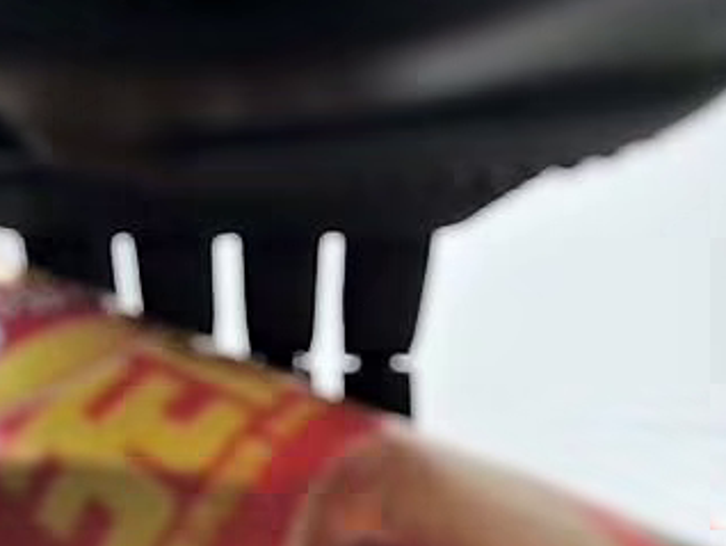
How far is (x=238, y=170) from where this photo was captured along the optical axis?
0.207 ft

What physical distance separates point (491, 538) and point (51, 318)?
6.3 cm

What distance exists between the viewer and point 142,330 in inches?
3.63

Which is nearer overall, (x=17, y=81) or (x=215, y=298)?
(x=17, y=81)

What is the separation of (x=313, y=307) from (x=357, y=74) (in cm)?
6.4

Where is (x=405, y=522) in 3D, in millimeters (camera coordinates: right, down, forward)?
(5, 28, 75)

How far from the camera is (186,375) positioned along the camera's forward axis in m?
0.086

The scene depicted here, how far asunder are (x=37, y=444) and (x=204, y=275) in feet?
0.140

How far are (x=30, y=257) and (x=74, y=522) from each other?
5.0cm

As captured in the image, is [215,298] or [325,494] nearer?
[325,494]

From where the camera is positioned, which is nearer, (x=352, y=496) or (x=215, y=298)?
(x=352, y=496)

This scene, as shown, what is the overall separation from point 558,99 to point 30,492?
0.068 metres

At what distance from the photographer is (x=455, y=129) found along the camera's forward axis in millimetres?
66

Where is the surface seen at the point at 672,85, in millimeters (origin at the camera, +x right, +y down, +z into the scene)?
(28, -16, 70)

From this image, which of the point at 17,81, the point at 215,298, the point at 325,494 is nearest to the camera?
the point at 17,81

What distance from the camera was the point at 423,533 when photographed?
0.243ft

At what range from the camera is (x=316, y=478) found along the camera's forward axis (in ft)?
0.252

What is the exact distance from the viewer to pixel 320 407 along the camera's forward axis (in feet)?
0.280

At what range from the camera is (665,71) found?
0.224ft

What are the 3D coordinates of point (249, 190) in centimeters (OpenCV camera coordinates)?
(-1.1, -0.8, 6.8)

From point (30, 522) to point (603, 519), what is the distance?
0.065 m

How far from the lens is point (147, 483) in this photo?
0.073m

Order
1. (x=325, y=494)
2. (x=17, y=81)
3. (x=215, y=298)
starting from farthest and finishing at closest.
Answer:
(x=215, y=298) → (x=325, y=494) → (x=17, y=81)
